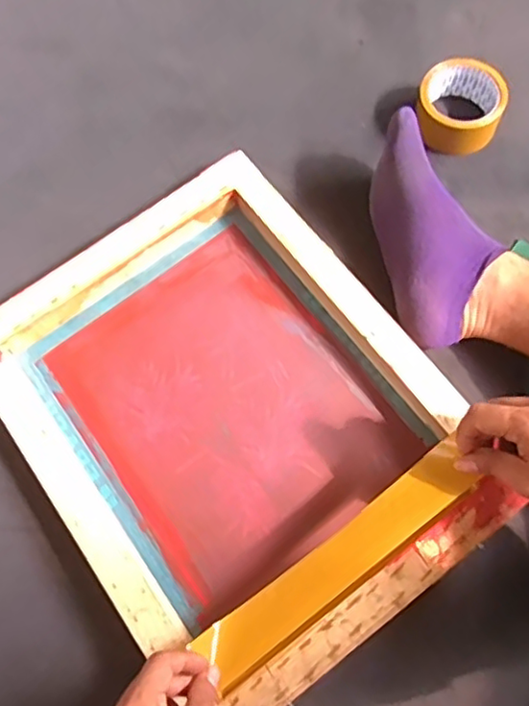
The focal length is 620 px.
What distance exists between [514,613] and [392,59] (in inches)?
25.09

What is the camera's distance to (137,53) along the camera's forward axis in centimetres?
79.0

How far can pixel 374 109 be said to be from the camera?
2.430ft

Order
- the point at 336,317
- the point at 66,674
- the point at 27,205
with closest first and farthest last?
the point at 66,674 < the point at 336,317 < the point at 27,205

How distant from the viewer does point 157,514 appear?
0.602m

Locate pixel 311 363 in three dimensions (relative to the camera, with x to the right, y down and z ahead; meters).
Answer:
(0.049, 0.011, 0.642)

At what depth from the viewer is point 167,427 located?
24.83 inches

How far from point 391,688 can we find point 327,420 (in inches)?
9.87

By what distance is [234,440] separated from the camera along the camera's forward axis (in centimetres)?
62.4

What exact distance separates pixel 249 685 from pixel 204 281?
1.308ft

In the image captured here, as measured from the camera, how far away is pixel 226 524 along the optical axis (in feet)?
1.948

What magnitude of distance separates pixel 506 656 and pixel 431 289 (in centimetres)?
34.0

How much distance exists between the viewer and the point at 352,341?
64.3 cm

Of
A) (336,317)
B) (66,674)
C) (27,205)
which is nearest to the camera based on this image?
(66,674)

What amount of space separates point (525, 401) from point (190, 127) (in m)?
0.506

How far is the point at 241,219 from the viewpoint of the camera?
69.2 centimetres

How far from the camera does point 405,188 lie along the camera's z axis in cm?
61.3

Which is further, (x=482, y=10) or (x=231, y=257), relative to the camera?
(x=482, y=10)

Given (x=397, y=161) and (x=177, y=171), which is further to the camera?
(x=177, y=171)

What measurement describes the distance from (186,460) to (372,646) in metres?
0.247

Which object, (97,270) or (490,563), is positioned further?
(97,270)

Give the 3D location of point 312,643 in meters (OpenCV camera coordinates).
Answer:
(0.041, 0.249, 0.519)

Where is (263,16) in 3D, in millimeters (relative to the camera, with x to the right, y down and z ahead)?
(-1, -415, 778)
